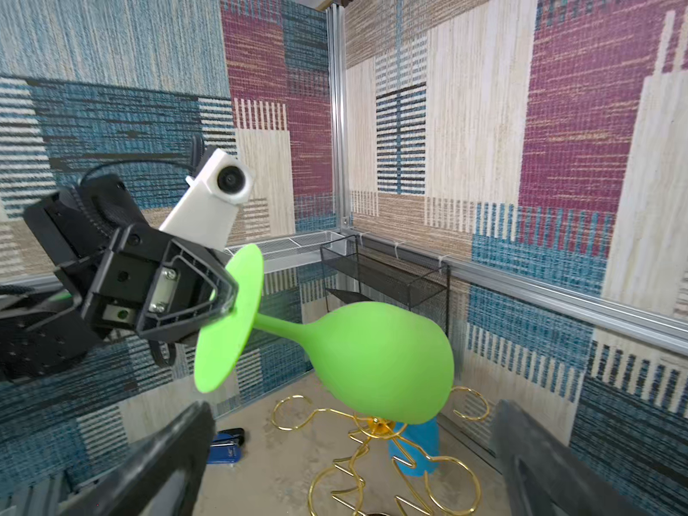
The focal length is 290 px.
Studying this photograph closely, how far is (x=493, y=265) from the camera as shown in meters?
0.56

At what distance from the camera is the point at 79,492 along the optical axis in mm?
617

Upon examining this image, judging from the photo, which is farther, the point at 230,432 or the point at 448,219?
the point at 230,432

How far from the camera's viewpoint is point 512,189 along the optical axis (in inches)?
19.49

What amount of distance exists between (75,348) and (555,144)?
62.0 centimetres

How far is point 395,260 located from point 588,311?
38.4 centimetres

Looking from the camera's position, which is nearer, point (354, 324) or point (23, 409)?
point (354, 324)

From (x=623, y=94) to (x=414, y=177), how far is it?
14.31 inches

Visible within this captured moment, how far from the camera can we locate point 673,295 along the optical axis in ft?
1.20

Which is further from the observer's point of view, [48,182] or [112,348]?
[112,348]

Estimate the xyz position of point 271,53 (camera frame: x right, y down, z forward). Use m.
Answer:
(-0.175, -0.463, 0.701)

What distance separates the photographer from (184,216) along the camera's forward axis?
0.761 ft

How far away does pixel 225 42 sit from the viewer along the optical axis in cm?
64.3

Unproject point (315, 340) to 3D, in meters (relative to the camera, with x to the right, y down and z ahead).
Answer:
(-0.018, 0.051, 0.194)

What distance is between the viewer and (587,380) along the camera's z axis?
47.0cm

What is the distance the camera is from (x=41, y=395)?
0.60 metres

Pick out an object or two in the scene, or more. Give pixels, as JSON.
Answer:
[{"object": "wine glass rack", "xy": [391, 460]}, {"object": "green wine glass", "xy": [382, 361]}, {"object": "blue glass", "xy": [416, 450]}]

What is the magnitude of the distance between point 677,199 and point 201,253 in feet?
1.73
